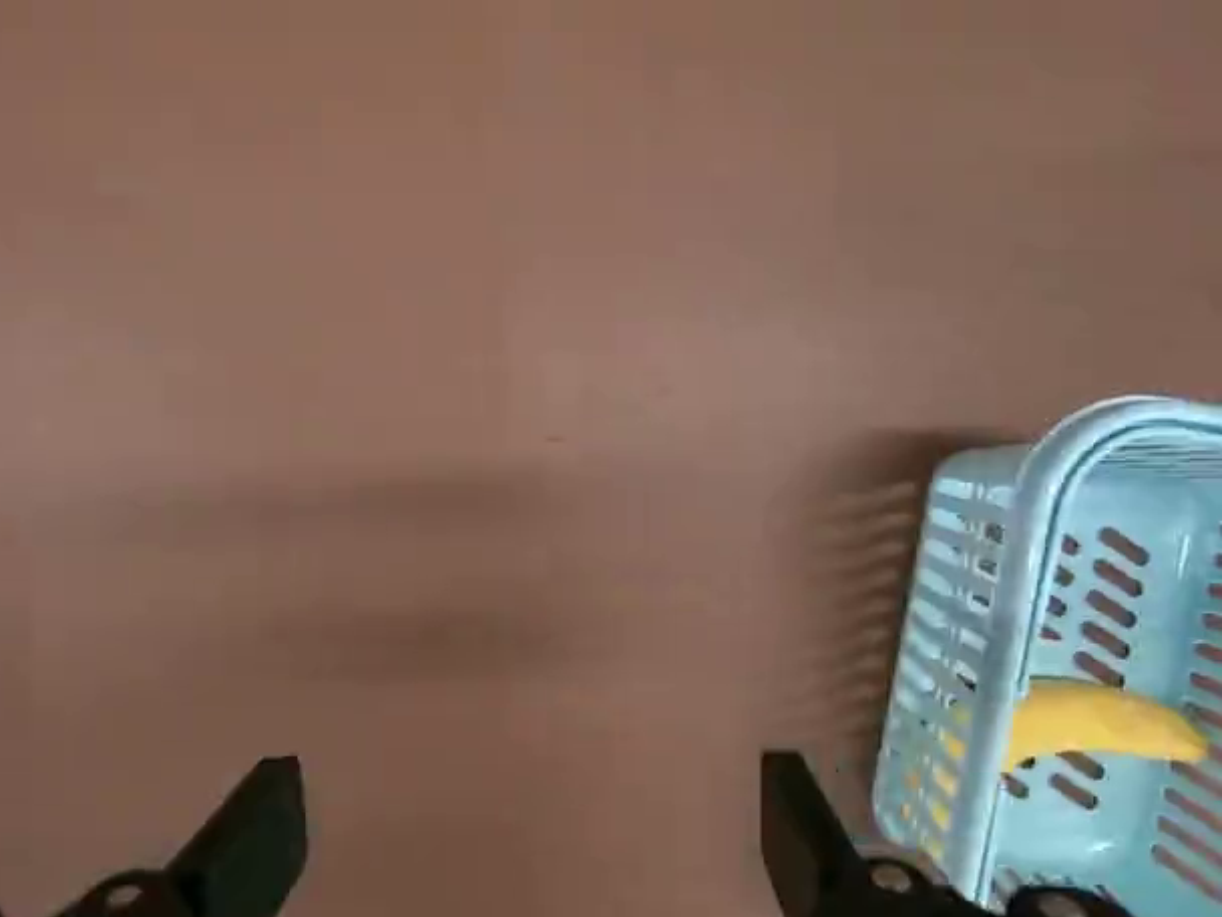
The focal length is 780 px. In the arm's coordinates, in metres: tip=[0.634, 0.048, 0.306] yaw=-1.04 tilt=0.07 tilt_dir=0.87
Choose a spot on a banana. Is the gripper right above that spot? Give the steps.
Banana: at (1064, 714)
Spot straight below the gripper: (580, 553)
Offset right in the image ≈ 0.250 m
Offset up in the image ≈ -0.080 m
Image right, in the arm's axes = (cos(yaw), sin(yaw)) = (cos(-1.04), sin(-1.04)) = (0.506, -0.862)
Image up, in the arm's axes = (-sin(yaw), cos(yaw)) = (0.862, 0.506)
Move = offset right · image right + offset up · image up = 0.250 · (0.506, -0.862) + (-0.080) · (0.862, 0.506) = (0.058, -0.256) m
Target = tip + move = (0.634, 0.048) + (0.058, -0.256) = (0.692, -0.208) m
Length of the move = √(0.058² + (-0.256)²) = 0.262 m
Lined up (within 0.02 m)? 0.262 ≥ 0.02, so no
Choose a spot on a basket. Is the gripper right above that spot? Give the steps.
Basket: at (1076, 584)
Spot straight below the gripper: (580, 553)
Offset right in the image ≈ 0.281 m
Offset up in the image ≈ -0.020 m
Image right, in the arm's axes = (cos(yaw), sin(yaw)) = (cos(-1.04), sin(-1.04)) = (0.506, -0.862)
Image up, in the arm's axes = (-sin(yaw), cos(yaw)) = (0.862, 0.506)
Move = offset right · image right + offset up · image up = 0.281 · (0.506, -0.862) + (-0.020) · (0.862, 0.506) = (0.125, -0.252) m
Target = tip + move = (0.634, 0.048) + (0.125, -0.252) = (0.759, -0.204) m
Length of the move = √(0.125² + (-0.252)²) = 0.281 m
Lined up (within 0.02 m)? 0.281 ≥ 0.02, so no
